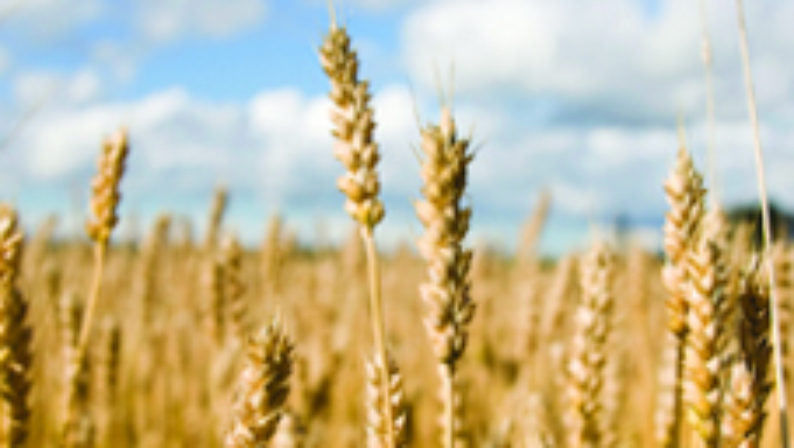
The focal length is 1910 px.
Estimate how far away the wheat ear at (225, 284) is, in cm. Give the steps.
Edges: (222, 238), (225, 339)
True span ≈ 6.9 cm
Apparent span = sqrt((225 - 222)^2 + (339 - 238)^2) = 101 px
Depth = focal length * true span / apparent span = 1910 * 6.9 / 101 = 130.5 cm
